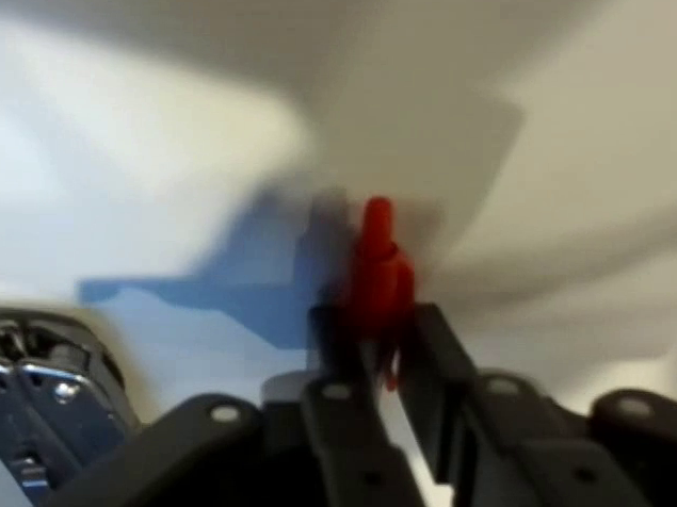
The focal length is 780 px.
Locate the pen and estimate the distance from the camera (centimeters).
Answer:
(382, 288), 15.7 centimeters

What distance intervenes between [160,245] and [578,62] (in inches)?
3.30

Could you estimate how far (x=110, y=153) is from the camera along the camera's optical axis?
0.14 m

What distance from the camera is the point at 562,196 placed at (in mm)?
161

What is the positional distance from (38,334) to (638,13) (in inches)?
5.03

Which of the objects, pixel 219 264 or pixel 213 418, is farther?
pixel 219 264

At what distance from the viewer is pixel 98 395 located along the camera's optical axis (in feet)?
0.52

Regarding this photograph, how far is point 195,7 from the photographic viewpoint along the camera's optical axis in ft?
0.41

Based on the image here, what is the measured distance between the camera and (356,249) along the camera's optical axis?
16.0cm

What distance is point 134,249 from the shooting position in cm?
15.5

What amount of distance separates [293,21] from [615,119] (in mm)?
63

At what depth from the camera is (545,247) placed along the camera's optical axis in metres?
0.17

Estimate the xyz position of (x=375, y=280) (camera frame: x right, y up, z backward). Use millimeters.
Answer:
(7, -5, -157)

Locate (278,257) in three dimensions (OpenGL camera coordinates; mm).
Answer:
(-13, -1, -161)

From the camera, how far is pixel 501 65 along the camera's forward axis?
0.14 metres

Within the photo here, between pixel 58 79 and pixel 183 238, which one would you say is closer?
pixel 58 79

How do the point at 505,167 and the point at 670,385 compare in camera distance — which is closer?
the point at 505,167

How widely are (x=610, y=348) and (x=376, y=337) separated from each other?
6.3cm
